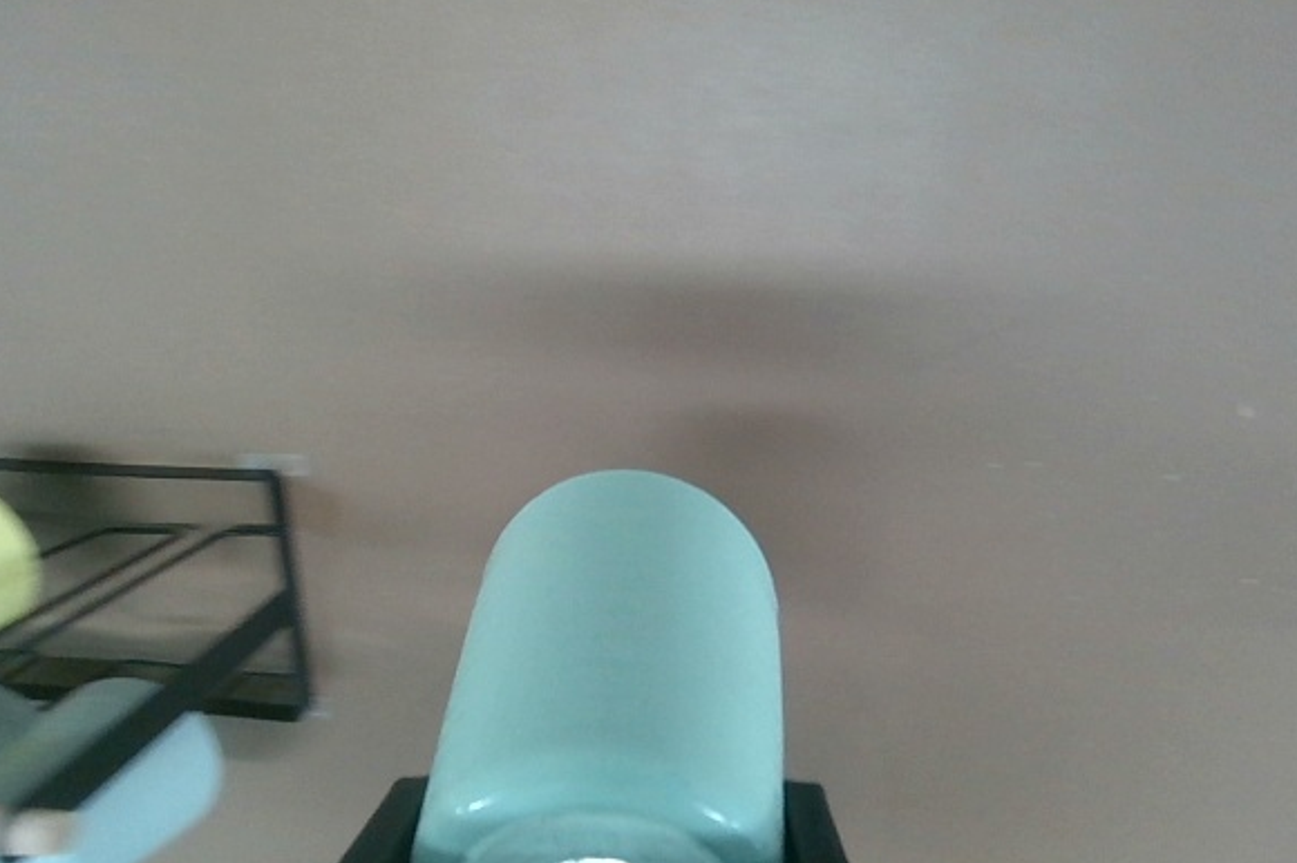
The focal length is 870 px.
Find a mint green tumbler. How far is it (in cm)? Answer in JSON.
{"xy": [600, 841], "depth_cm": 12.3}
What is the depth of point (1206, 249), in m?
0.345
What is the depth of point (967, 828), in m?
0.448
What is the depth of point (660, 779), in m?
0.124
